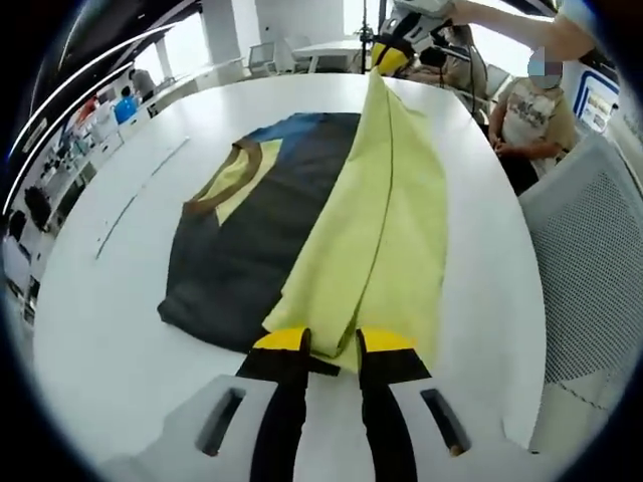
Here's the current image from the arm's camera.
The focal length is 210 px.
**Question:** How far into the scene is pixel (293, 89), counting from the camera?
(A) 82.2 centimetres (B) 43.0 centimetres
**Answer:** B

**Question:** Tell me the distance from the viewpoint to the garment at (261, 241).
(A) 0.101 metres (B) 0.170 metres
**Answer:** B

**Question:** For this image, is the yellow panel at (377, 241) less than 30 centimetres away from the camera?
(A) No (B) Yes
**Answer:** B

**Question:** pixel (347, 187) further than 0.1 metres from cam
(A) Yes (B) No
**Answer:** A

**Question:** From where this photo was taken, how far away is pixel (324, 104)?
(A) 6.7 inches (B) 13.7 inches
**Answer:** B

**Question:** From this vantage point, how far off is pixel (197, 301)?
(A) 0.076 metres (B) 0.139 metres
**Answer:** B

